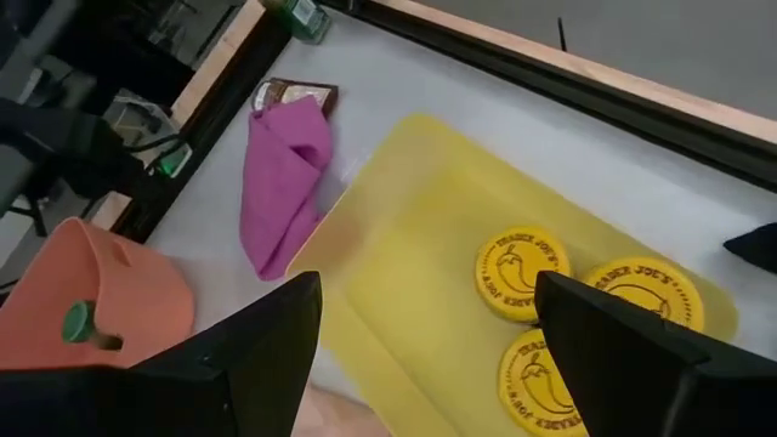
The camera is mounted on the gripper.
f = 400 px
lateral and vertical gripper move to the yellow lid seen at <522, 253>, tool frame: right: 54 millimetres and down: 30 millimetres
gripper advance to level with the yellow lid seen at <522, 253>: 86 millimetres
